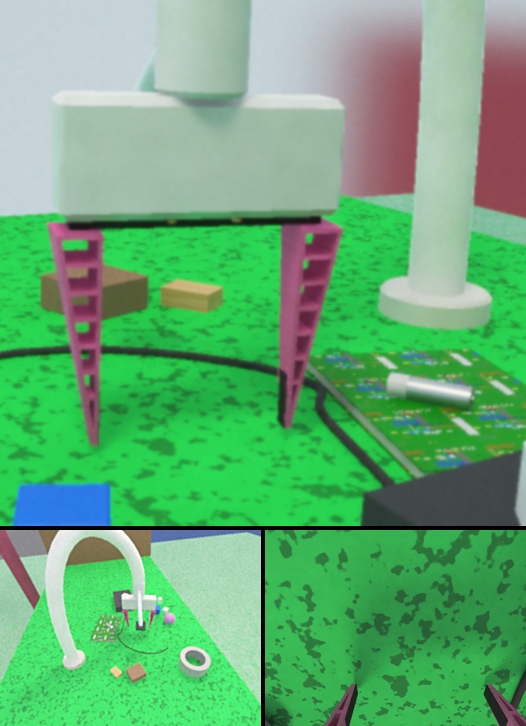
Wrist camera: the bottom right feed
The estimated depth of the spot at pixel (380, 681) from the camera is 15 centimeters.
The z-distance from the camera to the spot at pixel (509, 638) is 13 centimeters.
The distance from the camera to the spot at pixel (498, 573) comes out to 11 centimeters.
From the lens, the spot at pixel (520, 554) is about 10 centimeters away.
